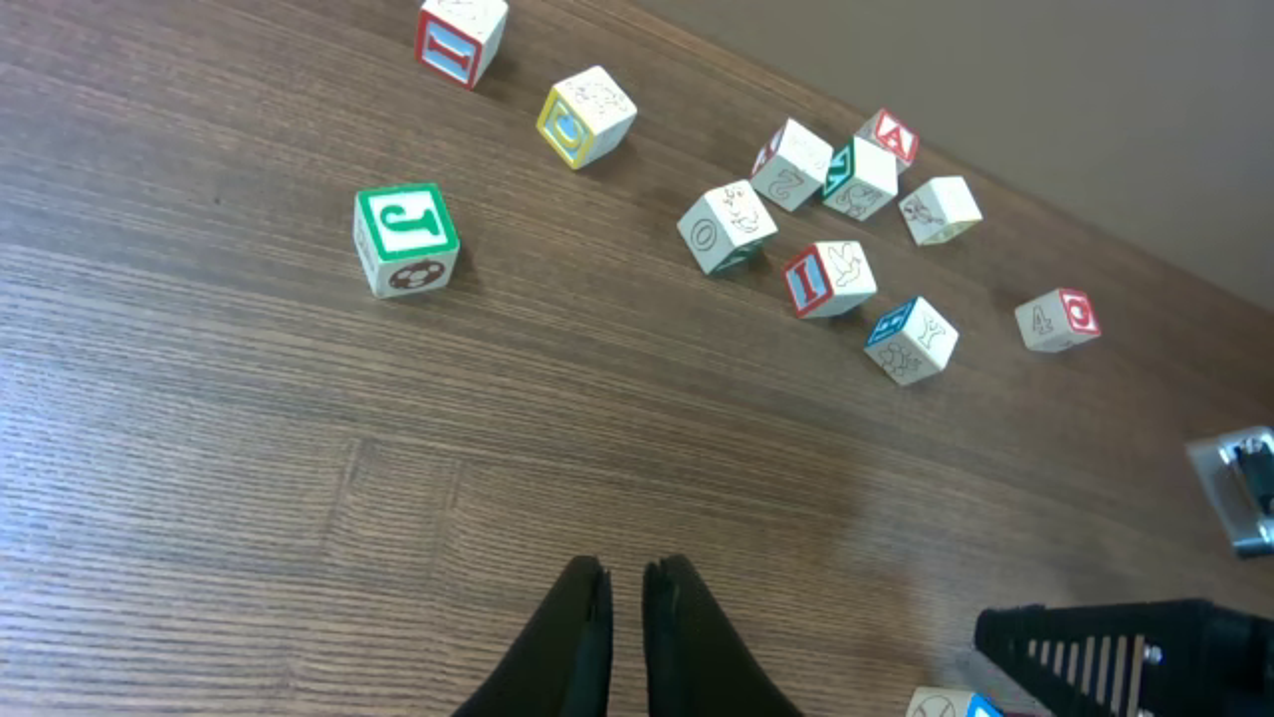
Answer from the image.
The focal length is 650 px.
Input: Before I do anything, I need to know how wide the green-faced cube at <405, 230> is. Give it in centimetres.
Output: 3.6 centimetres
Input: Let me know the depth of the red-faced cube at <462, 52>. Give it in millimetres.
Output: 286 millimetres
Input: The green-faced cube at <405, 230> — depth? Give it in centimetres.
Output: 23.1 centimetres
